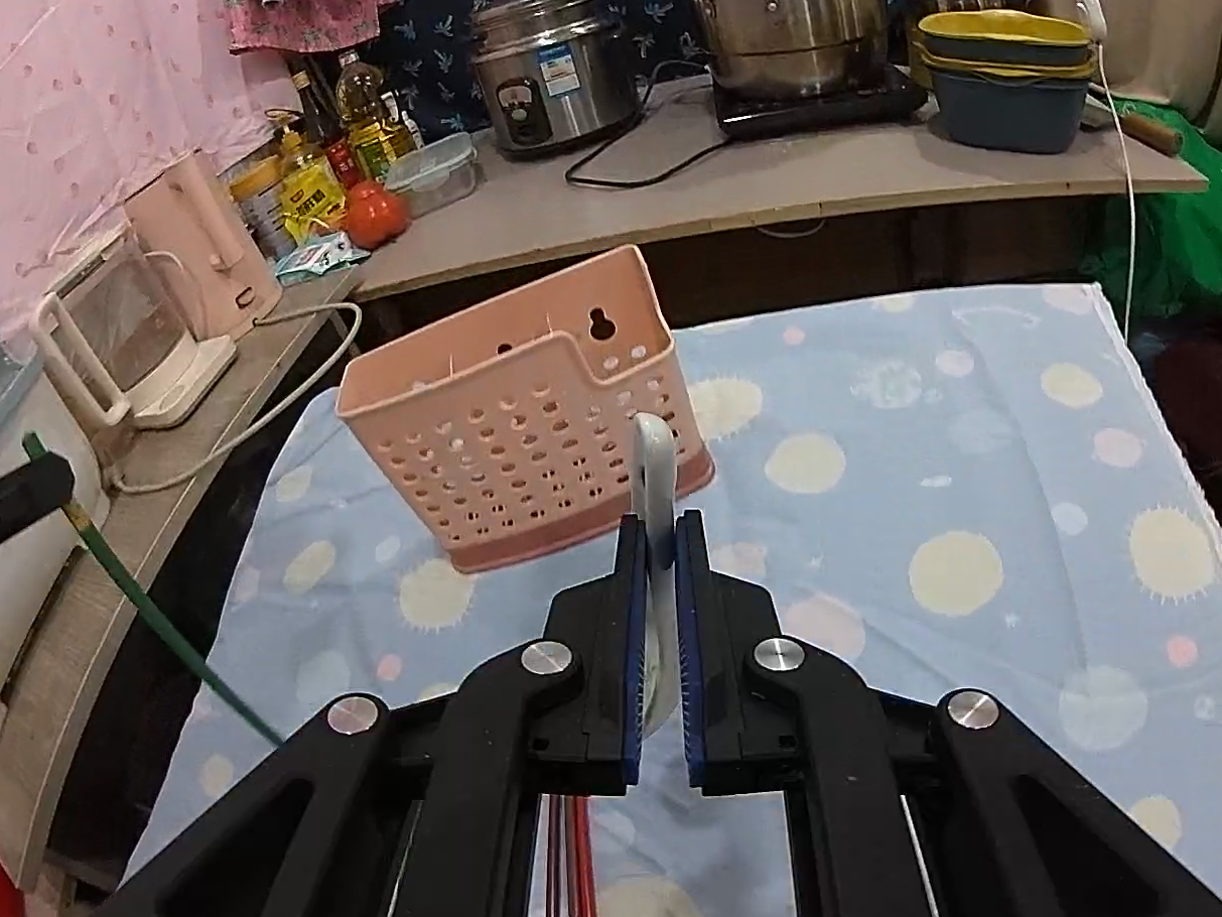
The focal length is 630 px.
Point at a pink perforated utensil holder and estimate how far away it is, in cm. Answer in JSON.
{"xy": [497, 415], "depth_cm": 32.5}
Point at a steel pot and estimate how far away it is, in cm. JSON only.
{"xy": [553, 70], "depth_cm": 82.4}
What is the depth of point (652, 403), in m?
0.355
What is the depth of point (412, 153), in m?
0.959
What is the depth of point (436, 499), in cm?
35.3
